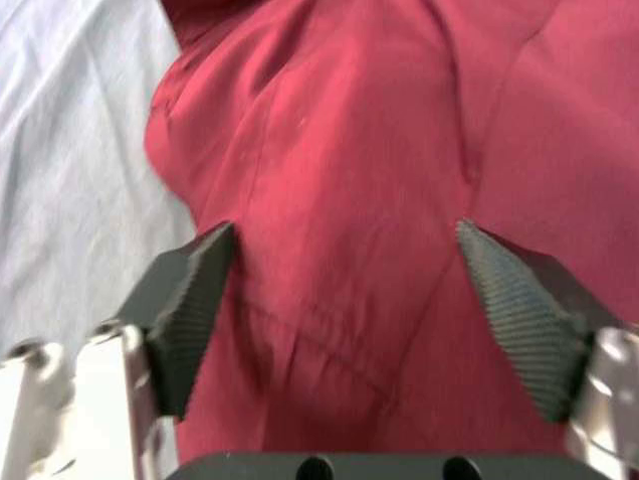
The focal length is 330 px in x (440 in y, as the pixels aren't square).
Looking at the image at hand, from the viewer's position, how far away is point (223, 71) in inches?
7.22

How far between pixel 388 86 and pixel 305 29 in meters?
0.056

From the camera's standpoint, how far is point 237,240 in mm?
152

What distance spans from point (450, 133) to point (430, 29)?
0.044 meters

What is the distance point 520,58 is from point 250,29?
14.3cm

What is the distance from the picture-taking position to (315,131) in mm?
157

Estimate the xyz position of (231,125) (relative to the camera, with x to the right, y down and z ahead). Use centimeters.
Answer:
(-4.9, -4.8, 18.1)

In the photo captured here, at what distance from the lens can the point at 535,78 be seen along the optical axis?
0.157 metres

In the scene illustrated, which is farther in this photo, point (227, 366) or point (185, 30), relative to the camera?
point (185, 30)

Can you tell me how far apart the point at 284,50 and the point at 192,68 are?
59 mm

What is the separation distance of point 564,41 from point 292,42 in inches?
5.37

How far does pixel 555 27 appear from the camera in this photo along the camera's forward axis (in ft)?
0.531

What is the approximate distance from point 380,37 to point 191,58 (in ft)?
0.372

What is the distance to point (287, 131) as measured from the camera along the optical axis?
0.163 metres

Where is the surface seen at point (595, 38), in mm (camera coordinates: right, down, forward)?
(128, -70, 153)

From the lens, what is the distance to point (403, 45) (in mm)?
167

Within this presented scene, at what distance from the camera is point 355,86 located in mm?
157

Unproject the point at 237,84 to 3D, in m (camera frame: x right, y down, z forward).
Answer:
(-0.047, -0.066, 0.185)

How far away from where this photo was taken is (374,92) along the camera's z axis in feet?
0.515
